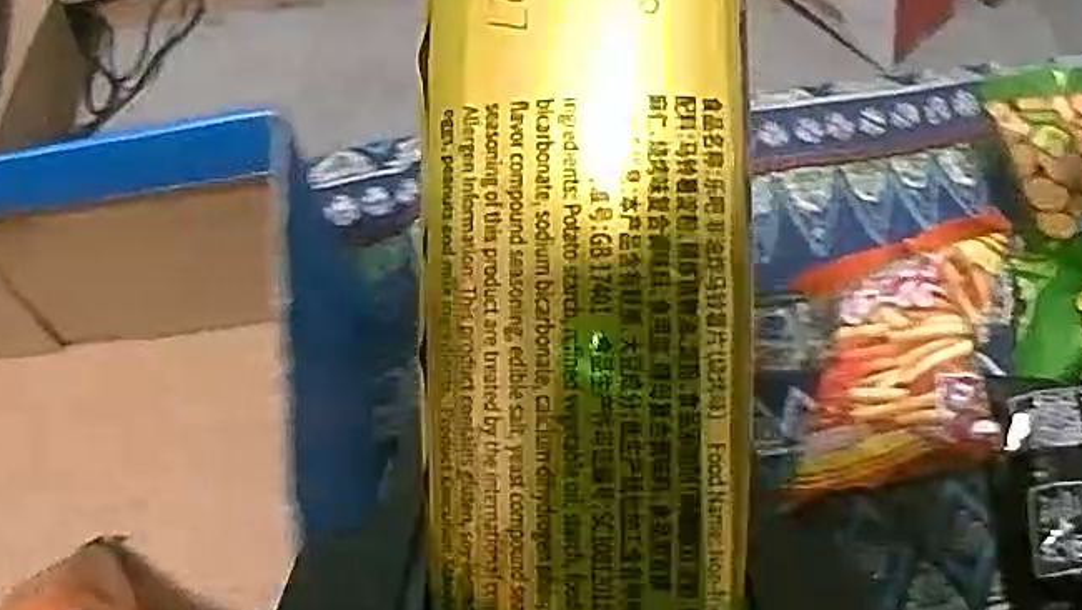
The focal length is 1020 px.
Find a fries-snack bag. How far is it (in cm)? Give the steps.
Pixel: (588, 157)
Opposite edges: (422, 410), (749, 405)
Span in pixels = sqrt((749 - 422)^2 + (410 - 405)^2) = 327 px
True span ≈ 3.0 cm
Distance from the camera = focal length * true span / span in pixels = 1020 * 3.0 / 327 = 9.4 cm
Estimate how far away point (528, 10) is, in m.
0.095
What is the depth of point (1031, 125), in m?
0.328
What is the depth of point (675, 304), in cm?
9.1
